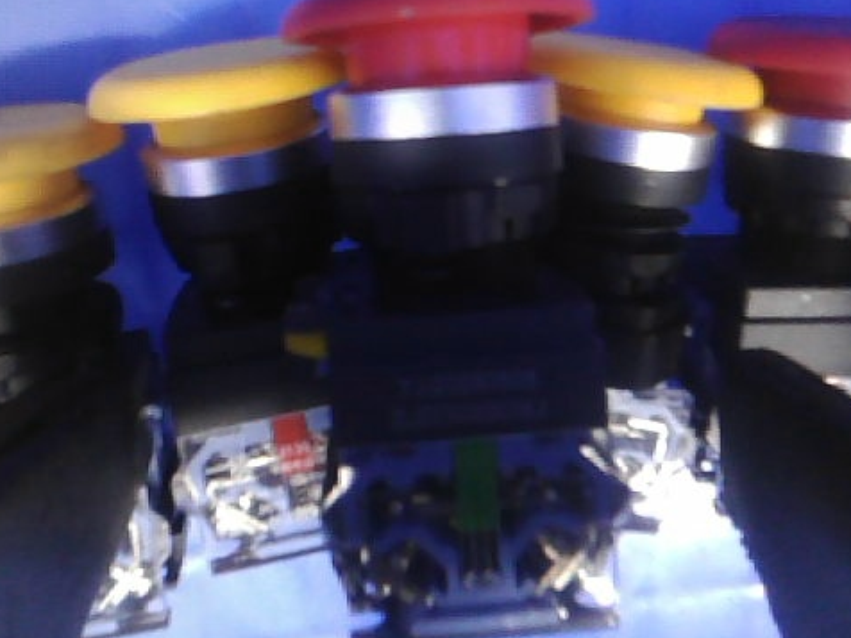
To center the gripper on the yellow-orange domed button at [219, 99], go left or right?
Answer:
Left
how much sideways and how much vertical for the gripper to target the red-capped push button at [458, 27]
Answer:
0.2 inches to the right and 2.3 inches up
Tell me whether the yellow-orange domed button at [219, 99] is above or below the gripper axis in the wrist view, and how far.
Answer:
1.9 inches up
How far is the yellow-orange domed button at [219, 99] in front of your fingers, counting only the gripper's forward direction?
Answer:
0.4 inches
What's the depth to the red-capped push button at [458, 27]?
Answer:
3.7 inches
